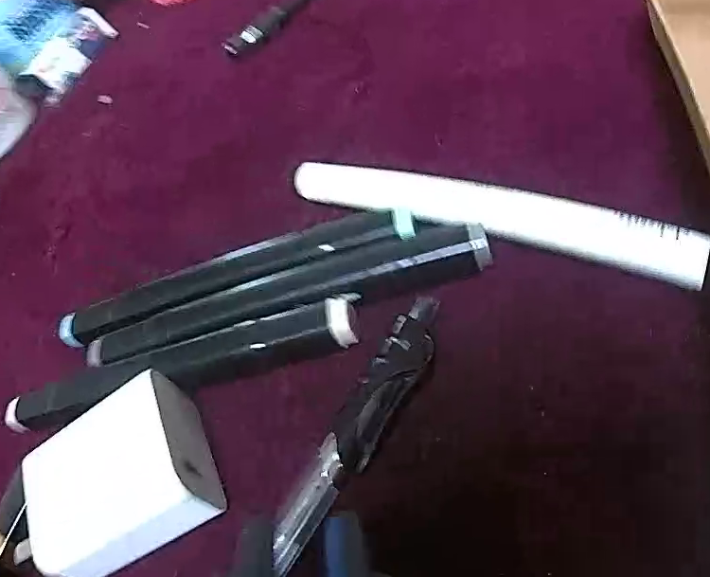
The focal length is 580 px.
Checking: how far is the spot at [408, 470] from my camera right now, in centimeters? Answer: about 14.7 cm
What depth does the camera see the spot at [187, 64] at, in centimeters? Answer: about 35.0 cm
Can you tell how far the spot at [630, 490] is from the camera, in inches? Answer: about 4.9 in
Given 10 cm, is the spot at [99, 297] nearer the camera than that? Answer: no
